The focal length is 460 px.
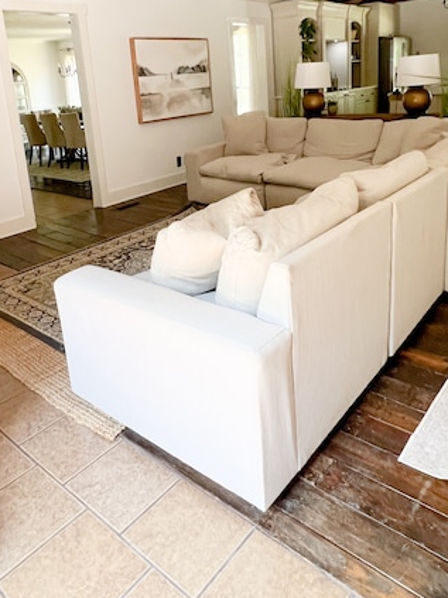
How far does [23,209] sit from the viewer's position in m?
4.25

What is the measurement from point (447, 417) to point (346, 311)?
0.61 metres

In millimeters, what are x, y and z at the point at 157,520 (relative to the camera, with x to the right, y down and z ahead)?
(-210, 641, 1630)

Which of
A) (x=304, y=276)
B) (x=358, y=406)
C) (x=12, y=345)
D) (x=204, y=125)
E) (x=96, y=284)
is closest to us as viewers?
(x=304, y=276)

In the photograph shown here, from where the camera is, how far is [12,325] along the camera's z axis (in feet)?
9.03

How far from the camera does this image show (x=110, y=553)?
5.08 feet

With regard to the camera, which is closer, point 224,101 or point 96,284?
point 96,284

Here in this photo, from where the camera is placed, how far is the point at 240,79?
6.51 meters

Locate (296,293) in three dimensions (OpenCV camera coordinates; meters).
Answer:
(0.20, -0.04, 1.37)

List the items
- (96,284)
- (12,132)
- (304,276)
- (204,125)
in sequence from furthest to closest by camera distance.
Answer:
(204,125) → (12,132) → (96,284) → (304,276)

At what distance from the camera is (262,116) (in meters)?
4.59

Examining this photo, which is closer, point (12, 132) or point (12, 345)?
point (12, 345)

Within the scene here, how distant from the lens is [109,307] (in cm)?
165

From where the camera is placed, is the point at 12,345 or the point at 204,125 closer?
the point at 12,345

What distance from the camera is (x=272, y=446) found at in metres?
1.48

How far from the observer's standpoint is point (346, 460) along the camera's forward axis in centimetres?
180

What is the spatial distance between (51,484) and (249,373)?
2.97 ft

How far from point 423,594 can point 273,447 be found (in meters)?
0.48

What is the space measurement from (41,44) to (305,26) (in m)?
5.21

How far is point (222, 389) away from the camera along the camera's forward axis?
1.42 m

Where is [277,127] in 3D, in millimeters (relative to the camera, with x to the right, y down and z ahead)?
(556, -1804, 4547)

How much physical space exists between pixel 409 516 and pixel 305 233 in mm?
890

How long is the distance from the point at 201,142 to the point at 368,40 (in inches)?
169
